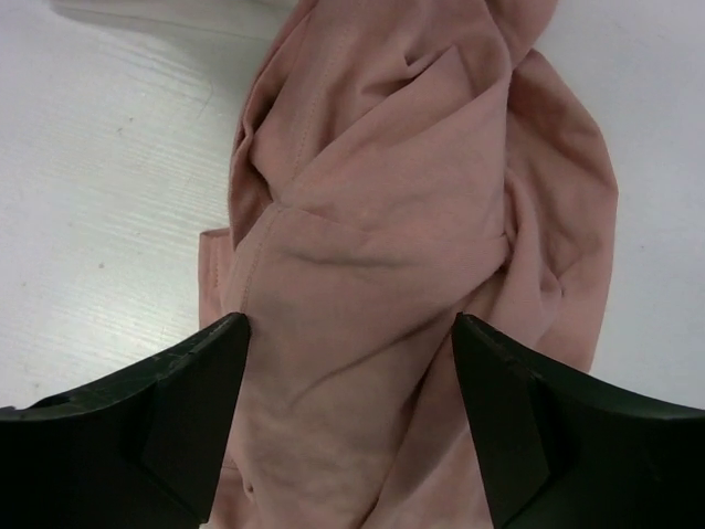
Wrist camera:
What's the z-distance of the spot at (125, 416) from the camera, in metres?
It's roughly 0.073 metres from the lens.

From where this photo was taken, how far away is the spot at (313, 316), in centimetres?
I'd say 14.4 centimetres.

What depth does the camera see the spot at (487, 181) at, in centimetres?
Close to 15.4 centimetres.

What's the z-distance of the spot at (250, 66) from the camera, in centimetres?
Depth: 21.2 centimetres.

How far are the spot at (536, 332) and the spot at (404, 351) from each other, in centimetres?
My estimate is 5.4 centimetres.

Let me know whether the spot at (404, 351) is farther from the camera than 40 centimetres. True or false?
False

